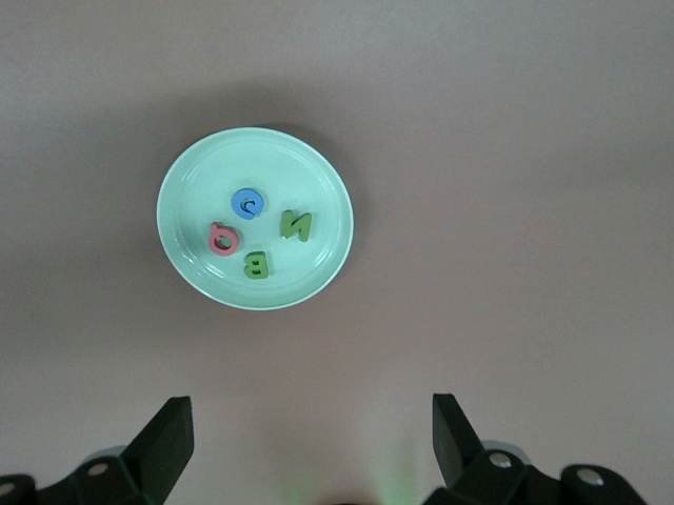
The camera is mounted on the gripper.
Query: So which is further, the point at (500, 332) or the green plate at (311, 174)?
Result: The point at (500, 332)
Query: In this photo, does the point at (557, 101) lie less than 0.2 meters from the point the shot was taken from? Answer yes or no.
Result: No
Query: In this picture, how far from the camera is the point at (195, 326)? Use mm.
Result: Approximately 490 millimeters
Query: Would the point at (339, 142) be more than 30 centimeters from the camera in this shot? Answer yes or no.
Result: Yes
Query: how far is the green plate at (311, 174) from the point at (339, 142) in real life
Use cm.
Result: Approximately 4.2 centimeters
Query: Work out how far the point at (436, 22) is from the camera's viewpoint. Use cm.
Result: Approximately 36.7 centimeters
